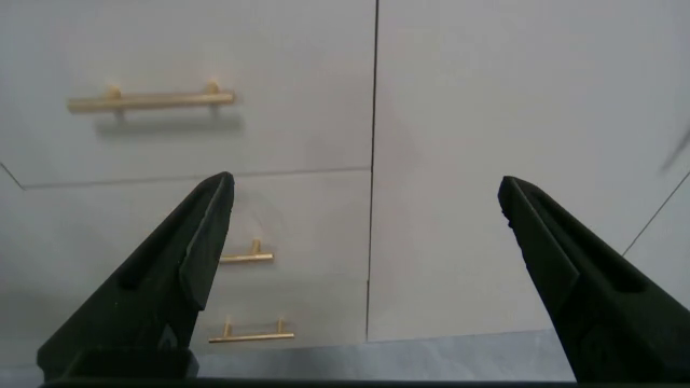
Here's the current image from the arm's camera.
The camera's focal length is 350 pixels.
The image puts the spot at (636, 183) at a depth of 18.1 in.
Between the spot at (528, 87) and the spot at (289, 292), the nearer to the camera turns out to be the spot at (528, 87).
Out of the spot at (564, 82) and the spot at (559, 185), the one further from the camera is the spot at (559, 185).
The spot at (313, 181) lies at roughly 16.3 in from the camera.
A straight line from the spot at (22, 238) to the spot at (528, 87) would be 24.3 in long.
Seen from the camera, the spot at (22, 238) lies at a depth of 17.2 in.
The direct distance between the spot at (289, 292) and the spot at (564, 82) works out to 18.4 in.
